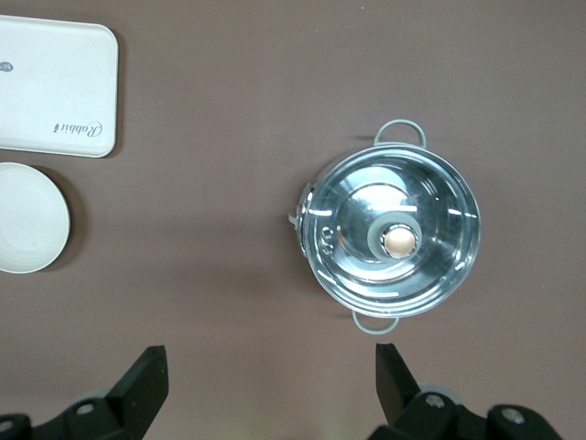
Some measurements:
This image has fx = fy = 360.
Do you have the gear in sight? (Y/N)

N

Point to the pot, then give the depth in centimeters.

<389, 234>, 44.3 centimeters

What's the depth of the surface at <70, 148> in this frame?

62.4 centimeters, roughly.

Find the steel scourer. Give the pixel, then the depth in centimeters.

No steel scourer in view, so I can't say.

